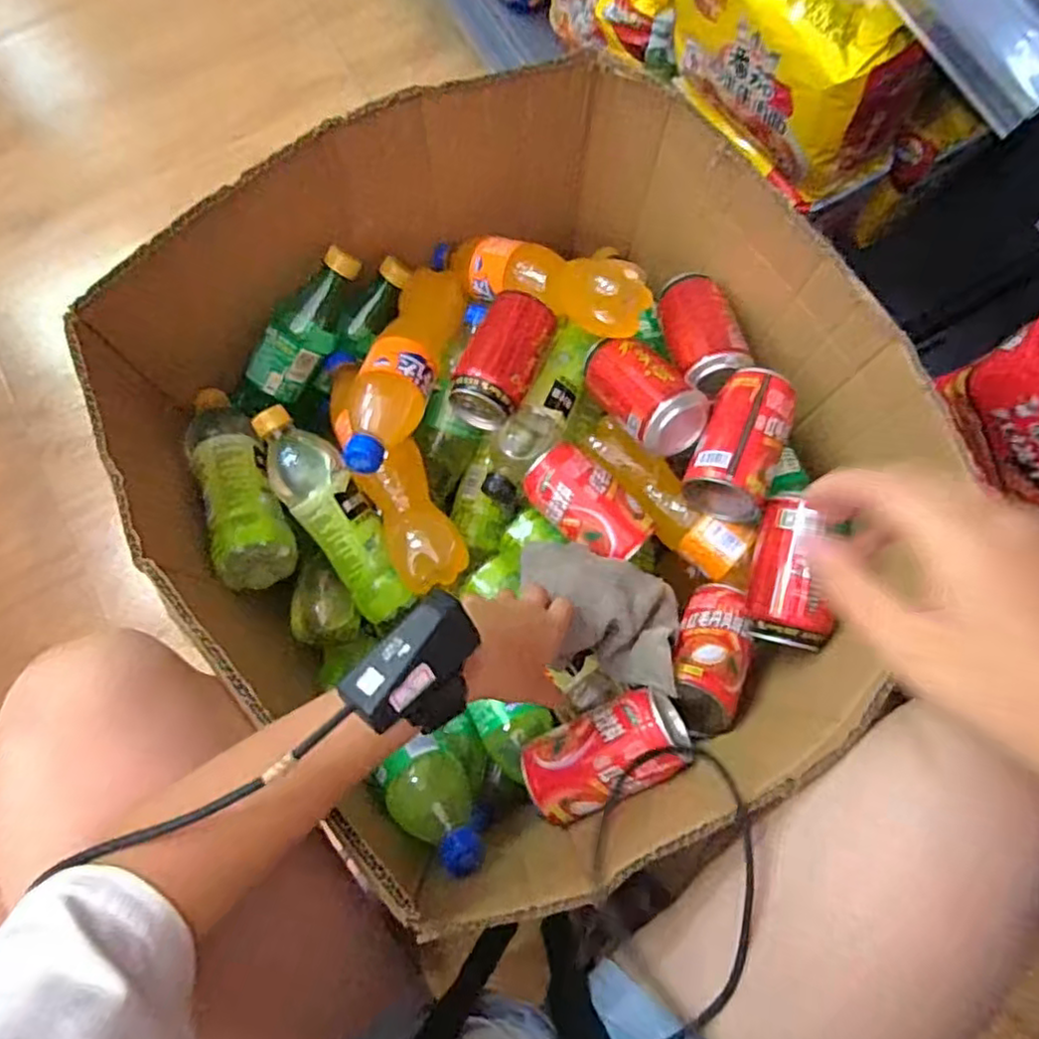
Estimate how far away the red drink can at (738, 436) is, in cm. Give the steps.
Endpoints: (770, 370), (711, 516)
Actual span ≈ 12.9 cm
Span in pixels = √((770 − 711)² + (516 − 370)²) = 157 px
Focal length ≈ 670 px
Depth = focal length × actual span ÷ span in pixels = 670 × 12.9 ÷ 157 = 55.1 cm
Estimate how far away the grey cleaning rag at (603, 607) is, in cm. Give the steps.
Endpoints: (525, 548), (676, 696)
Actual span ≈ 16.8 cm
Span in pixels = √((676 − 525)² + (696 − 548)²) = 211 px
Depth = focal length × actual span ÷ span in pixels = 670 × 16.8 ÷ 211 = 53.3 cm
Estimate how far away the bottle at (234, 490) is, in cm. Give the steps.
Endpoints: (198, 393), (274, 586)
Actual span ≈ 17.7 cm
Span in pixels = √((274 − 198)² + (586 − 393)²) = 207 px
Depth = focal length × actual span ÷ span in pixels = 670 × 17.7 ÷ 207 = 57.3 cm
